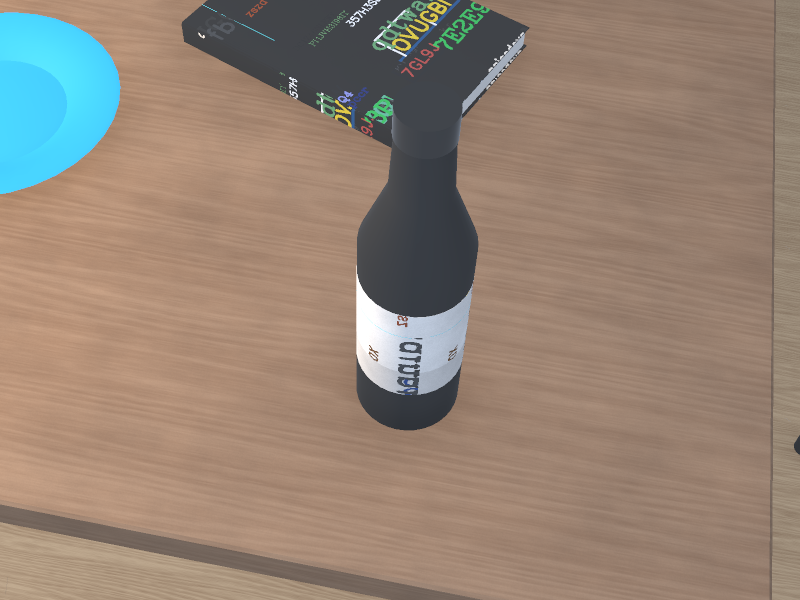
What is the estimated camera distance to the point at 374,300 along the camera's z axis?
1.894 feet

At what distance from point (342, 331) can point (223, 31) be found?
0.855 feet

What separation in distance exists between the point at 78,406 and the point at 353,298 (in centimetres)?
17.6

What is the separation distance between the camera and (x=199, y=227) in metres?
0.749

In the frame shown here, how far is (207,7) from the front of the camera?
0.844 metres

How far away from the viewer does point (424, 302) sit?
564 mm

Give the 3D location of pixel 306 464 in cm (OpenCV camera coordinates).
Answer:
(-5.3, 9.2, 65.4)

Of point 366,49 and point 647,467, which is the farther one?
point 366,49

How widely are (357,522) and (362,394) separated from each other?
0.243 ft

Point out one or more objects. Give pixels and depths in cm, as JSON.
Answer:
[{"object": "book", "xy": [359, 50], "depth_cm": 82.3}]

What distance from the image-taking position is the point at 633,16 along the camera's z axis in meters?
0.881

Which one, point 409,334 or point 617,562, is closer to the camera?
point 409,334

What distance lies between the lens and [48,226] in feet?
2.446

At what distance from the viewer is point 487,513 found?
0.640 m

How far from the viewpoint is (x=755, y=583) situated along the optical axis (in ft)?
2.039

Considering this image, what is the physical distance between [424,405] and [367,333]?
0.214 ft

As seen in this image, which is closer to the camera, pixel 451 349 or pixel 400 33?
pixel 451 349

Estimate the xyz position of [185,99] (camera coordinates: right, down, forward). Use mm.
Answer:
(-150, -141, 815)
